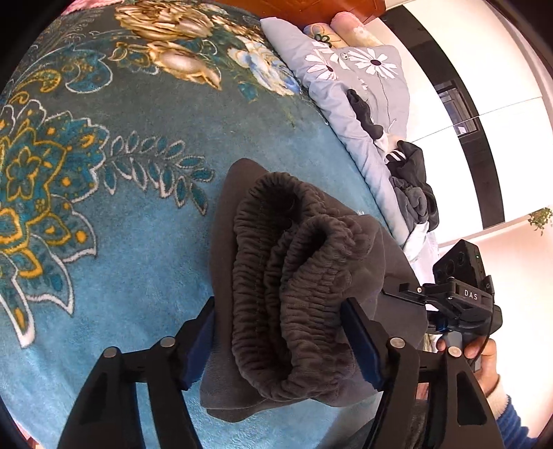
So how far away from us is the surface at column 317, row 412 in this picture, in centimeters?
18
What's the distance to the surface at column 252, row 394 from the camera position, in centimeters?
10
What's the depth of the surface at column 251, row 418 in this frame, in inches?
5
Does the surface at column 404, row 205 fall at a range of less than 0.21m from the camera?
nope
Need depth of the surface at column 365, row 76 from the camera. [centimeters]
59
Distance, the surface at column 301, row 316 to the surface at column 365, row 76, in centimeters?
90
